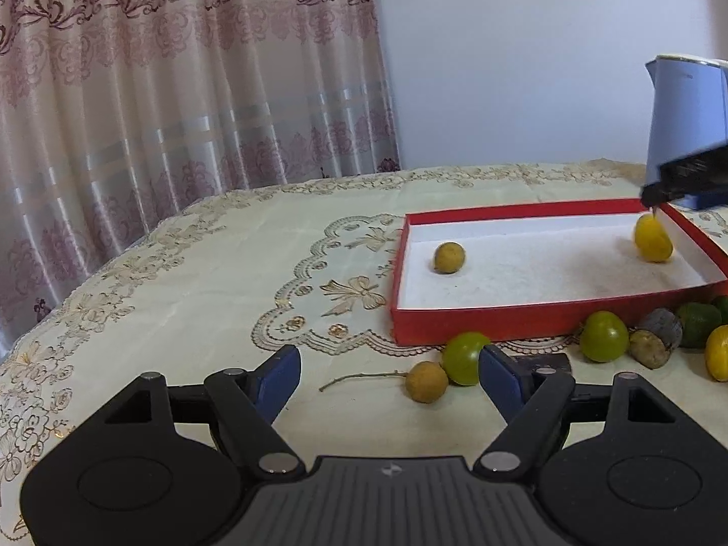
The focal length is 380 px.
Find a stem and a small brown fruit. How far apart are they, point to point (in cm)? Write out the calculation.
Stem: pixel (368, 375), depth ≈ 25.6 cm
Small brown fruit: pixel (449, 257), depth ≈ 35.1 cm
Difference in the image plane ≈ 10.9 cm
Depth difference = 35.1 - 25.6 = 9.5 cm
Distance = sqrt(difference in the image plane^2 + depth difference^2) = sqrt(10.9^2 + 9.5^2) = 14.5 cm
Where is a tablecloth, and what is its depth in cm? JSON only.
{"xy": [192, 279], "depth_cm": 42.9}
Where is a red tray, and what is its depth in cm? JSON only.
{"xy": [555, 324], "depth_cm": 25.3}
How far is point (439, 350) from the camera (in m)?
0.272
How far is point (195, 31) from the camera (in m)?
0.730
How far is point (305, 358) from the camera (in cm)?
28.1
